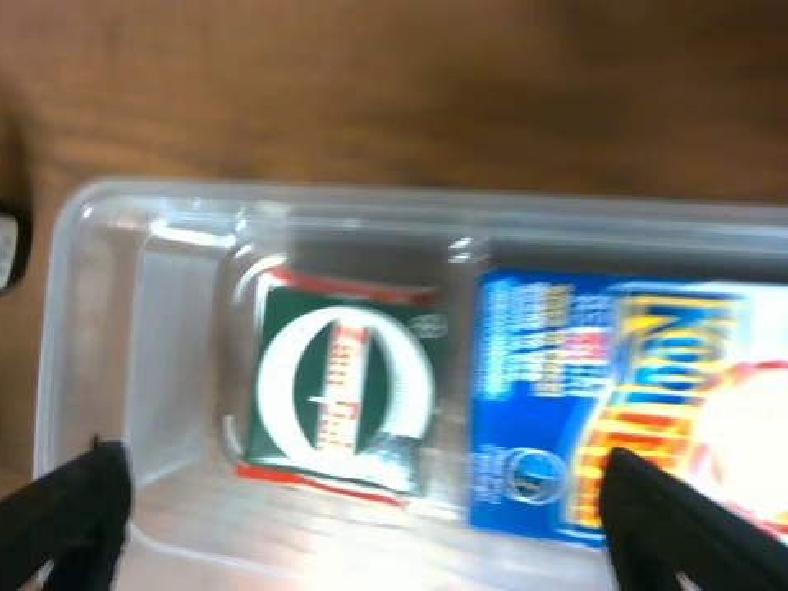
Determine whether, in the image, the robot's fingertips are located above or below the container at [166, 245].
below
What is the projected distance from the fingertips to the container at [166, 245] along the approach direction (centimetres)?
17.7
